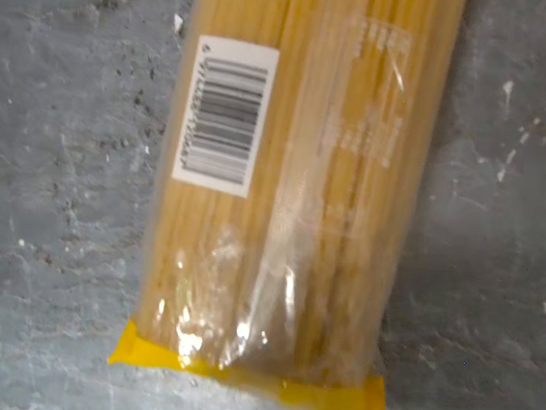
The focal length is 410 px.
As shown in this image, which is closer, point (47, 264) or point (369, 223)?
point (369, 223)

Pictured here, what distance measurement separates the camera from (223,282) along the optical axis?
0.12 metres

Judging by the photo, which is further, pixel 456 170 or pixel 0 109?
pixel 0 109

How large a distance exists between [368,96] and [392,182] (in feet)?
0.08

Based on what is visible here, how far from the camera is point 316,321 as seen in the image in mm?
114

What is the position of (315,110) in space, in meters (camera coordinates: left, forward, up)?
(-0.013, 0.117, 0.025)

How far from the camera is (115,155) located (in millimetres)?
163

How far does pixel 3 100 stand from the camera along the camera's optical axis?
0.18m

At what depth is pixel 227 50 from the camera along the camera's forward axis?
125 mm

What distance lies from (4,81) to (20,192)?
40 millimetres

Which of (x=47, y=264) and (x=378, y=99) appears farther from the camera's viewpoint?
(x=47, y=264)

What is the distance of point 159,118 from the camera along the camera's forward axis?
16.0 centimetres

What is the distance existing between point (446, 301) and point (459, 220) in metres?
0.03

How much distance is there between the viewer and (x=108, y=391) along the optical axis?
15.9cm

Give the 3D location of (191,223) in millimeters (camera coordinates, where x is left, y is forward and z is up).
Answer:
(23, 125, -6)

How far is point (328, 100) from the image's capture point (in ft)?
0.38

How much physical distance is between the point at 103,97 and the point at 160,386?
0.10m

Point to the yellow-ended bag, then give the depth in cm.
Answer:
(304, 138), 11.7 cm
